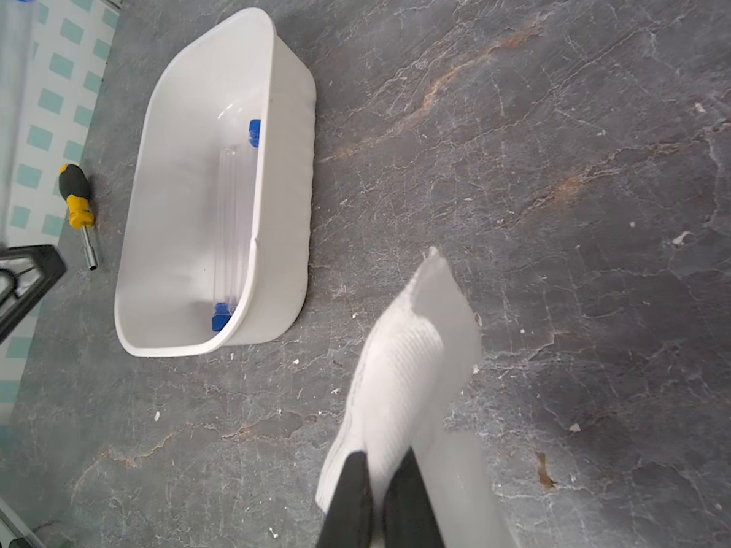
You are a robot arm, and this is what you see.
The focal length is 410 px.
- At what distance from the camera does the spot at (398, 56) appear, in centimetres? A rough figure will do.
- 30cm, roughly.
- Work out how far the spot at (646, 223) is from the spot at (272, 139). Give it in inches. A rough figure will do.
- 9in
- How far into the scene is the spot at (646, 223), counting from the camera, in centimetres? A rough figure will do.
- 20cm.
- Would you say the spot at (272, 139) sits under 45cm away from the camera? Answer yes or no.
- Yes
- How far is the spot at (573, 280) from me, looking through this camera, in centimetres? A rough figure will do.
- Close to 21cm.
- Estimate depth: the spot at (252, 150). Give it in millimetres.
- The spot at (252, 150) sits about 380mm away.
